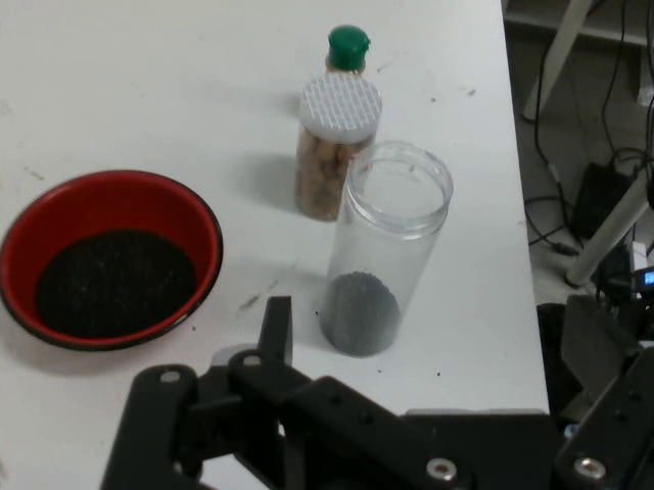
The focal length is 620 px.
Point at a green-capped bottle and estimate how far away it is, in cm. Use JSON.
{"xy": [347, 43], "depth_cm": 54.8}
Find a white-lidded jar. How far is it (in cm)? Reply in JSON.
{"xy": [336, 134], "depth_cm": 46.7}
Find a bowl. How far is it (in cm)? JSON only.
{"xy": [61, 195], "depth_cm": 47.7}
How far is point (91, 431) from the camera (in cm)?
43.2
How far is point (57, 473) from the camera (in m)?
0.41
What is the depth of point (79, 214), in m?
0.49
